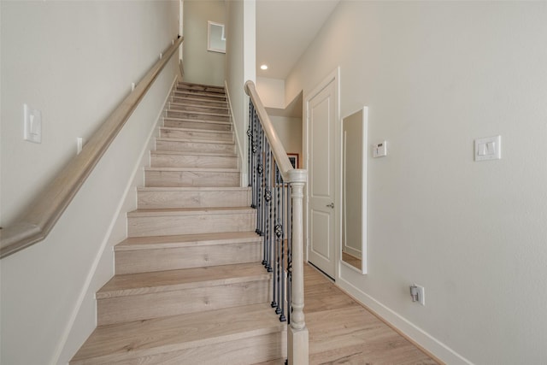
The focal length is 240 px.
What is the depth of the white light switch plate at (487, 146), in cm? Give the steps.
Endpoints: (474, 148), (501, 148)
Actual size ≈ 14.7 cm
Apparent size = 501 - 474 = 27 px
Depth = focal length * actual size / apparent size = 240 * 14.7 / 27 = 130.7 cm
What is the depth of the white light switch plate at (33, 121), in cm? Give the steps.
Endpoints: (32, 108), (32, 142)
Actual size ≈ 10.7 cm
Apparent size = 142 - 108 = 34 px
Depth = focal length * actual size / apparent size = 240 * 10.7 / 34 = 75.5 cm
